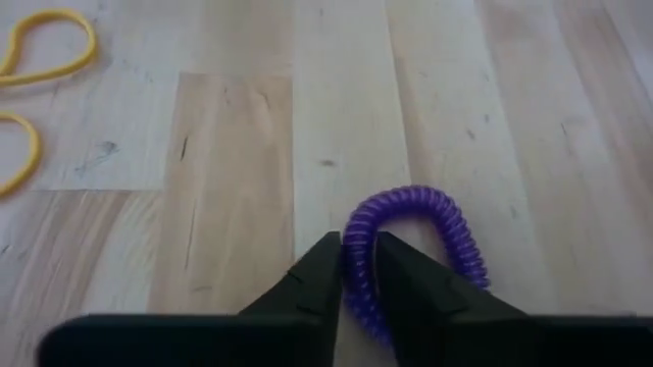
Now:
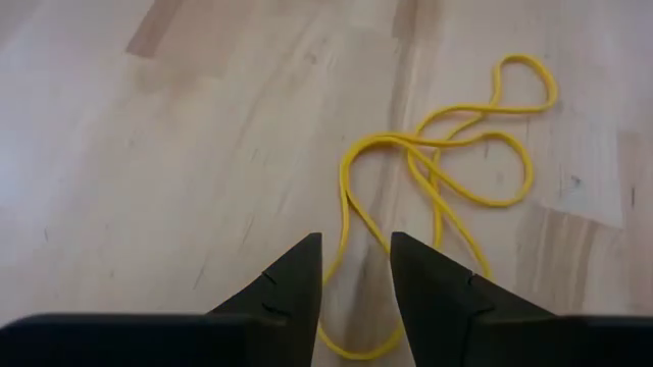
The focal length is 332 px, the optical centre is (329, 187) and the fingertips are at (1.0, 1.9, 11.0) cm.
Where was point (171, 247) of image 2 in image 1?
out of view
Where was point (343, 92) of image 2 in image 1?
out of view
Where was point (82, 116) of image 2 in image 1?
out of view
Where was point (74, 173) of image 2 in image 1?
out of view
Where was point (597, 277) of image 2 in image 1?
[112, 261]
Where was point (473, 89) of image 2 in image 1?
out of view
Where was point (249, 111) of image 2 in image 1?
out of view
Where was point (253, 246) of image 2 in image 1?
out of view
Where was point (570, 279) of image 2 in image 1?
[73, 274]
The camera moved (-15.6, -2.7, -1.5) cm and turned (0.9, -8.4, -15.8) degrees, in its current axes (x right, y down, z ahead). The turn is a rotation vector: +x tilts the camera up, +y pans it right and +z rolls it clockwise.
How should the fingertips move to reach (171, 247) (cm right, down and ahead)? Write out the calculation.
Same point in image 1: out of view, so can't triangulate
Depth by eye ≈ 11.4 cm
Right of the camera = (x - centre x) × depth / focal length = (171 - 329) × 11.4 / 332 = -5.4 cm
Down from the camera = (y - centre y) × depth / focal length = (247 - 187) × 11.4 / 332 = 2.1 cm
Offset = (right, down, depth) - fingertips = (-5.4, 2.1, 11.4) - (1.0, 1.9, 11.0) = (-6.4, 0.2, 0.4) cm
If I closed now, would that point be between the fingertips? no
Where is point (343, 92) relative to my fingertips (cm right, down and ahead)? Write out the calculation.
Same point in image 1: out of view, so can't triangulate
Depth by eye ≈ 14.3 cm
Right of the camera = (x - centre x) × depth / focal length = (343 - 329) × 14.3 / 332 = 0.6 cm
Down from the camera = (y - centre y) × depth / focal length = (92 - 187) × 14.3 / 332 = -4.1 cm
Offset = (right, down, depth) - fingertips = (0.6, -4.1, 14.3) - (1.0, 1.9, 11.0) = (-0.4, -6.0, 3.3) cm
If I closed now, would that point be between the fingertips? no
